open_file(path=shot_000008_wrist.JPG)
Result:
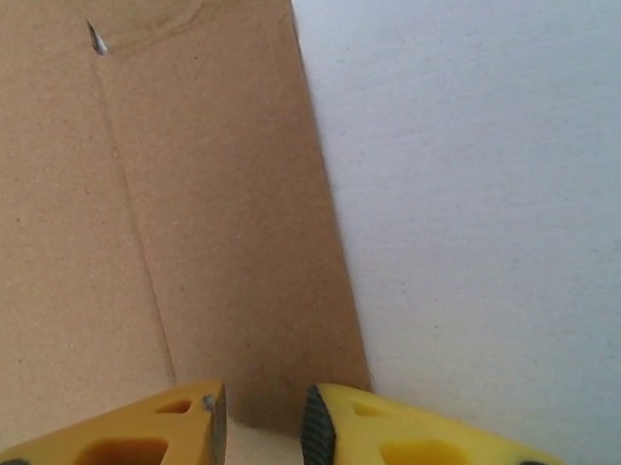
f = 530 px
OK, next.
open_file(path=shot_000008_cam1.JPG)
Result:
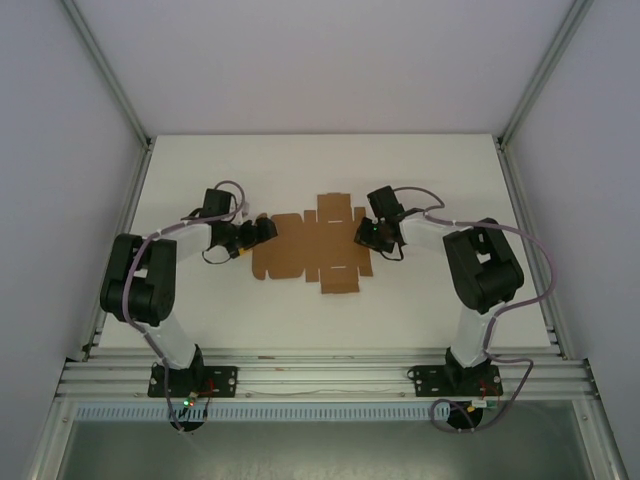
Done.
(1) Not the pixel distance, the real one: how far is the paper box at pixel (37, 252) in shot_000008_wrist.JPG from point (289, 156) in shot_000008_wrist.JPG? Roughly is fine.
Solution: approximately 0.06 metres
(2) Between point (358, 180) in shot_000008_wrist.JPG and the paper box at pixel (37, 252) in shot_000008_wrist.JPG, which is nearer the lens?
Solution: point (358, 180) in shot_000008_wrist.JPG
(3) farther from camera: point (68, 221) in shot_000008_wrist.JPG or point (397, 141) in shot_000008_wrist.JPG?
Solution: point (68, 221) in shot_000008_wrist.JPG
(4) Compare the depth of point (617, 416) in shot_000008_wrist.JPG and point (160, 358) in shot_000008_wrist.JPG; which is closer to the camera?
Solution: point (617, 416) in shot_000008_wrist.JPG
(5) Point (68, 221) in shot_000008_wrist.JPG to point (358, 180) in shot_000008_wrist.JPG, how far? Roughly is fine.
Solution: approximately 0.06 metres
